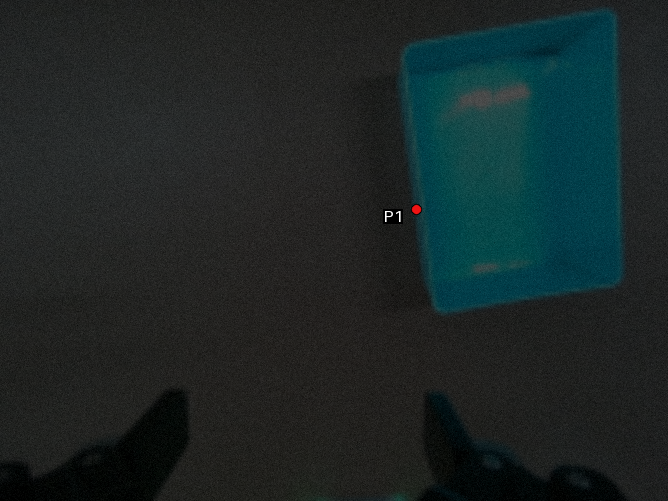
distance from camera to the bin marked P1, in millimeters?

Looks like 555 mm.

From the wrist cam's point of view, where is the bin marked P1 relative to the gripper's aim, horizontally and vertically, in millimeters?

Shift 125 mm to the right and 73 mm up.

